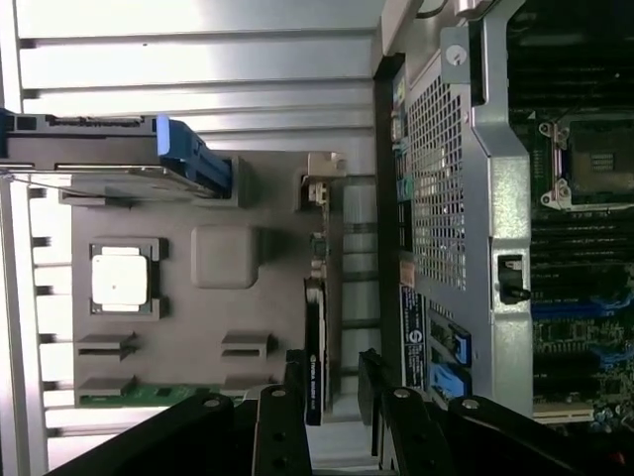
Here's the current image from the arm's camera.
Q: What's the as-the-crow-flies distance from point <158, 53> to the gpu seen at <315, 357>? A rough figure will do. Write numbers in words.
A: Twenty-seven centimetres.
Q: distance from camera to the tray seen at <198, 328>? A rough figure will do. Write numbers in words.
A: Thirty-two centimetres.
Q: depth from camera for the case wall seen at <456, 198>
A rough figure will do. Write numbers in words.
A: Nineteen centimetres.
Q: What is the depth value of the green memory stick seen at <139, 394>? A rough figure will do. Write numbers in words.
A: Thirty centimetres.
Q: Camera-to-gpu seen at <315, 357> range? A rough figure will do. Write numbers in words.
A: Twenty-five centimetres.
